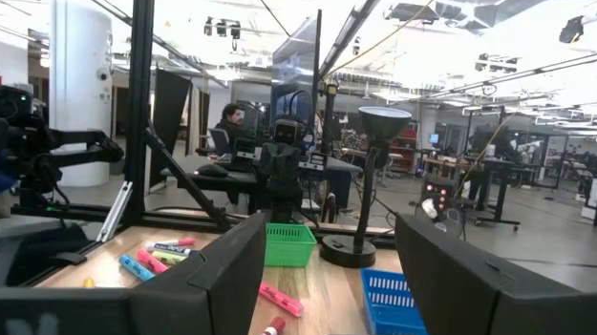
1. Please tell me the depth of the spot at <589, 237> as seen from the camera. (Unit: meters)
4.034 meters.
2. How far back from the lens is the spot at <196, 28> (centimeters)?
465.4 centimeters.
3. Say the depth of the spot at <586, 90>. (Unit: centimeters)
444.2 centimeters.
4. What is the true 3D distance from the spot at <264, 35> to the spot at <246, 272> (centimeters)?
507.9 centimeters.
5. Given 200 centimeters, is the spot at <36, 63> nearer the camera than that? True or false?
False.
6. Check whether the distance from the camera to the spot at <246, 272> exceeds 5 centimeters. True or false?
True.
